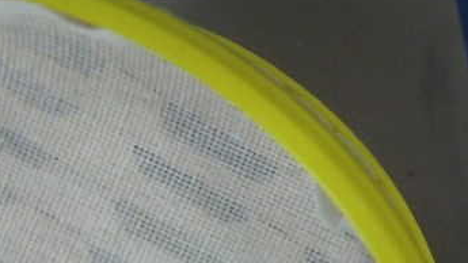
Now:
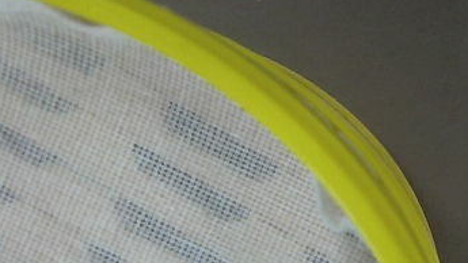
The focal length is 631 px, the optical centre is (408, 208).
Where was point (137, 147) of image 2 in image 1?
moved
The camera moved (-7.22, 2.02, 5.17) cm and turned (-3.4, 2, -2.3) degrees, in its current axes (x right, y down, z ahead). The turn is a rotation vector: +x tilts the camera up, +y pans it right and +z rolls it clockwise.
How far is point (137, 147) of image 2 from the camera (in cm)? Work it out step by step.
In image 1: it moved, so can't triangulate
Depth by eye ~ 14.9 cm
